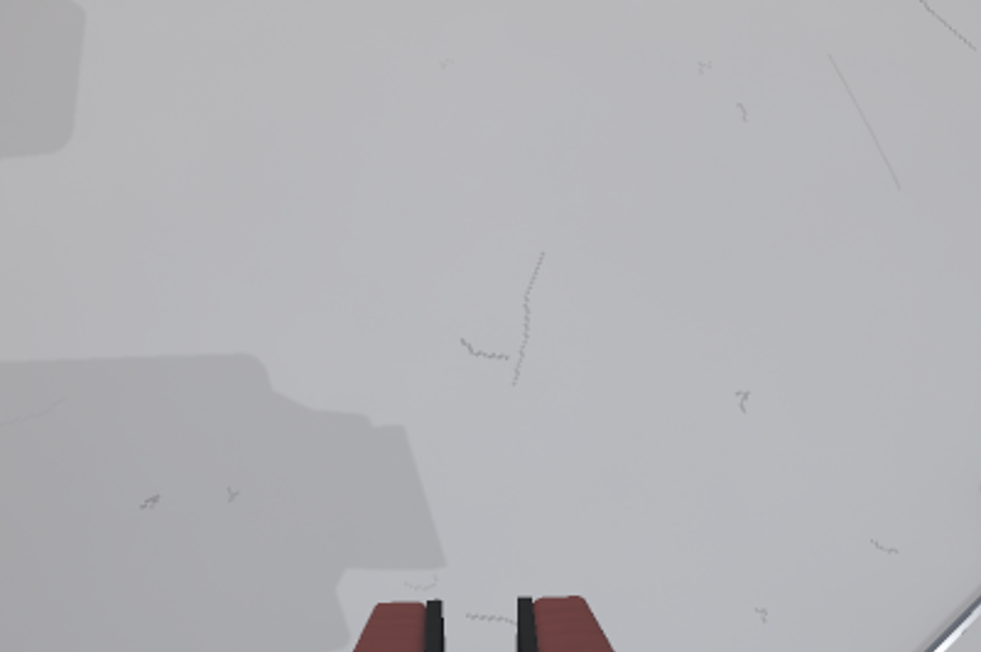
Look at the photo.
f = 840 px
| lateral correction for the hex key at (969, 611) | right |
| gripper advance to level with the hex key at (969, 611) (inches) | 1.3 |
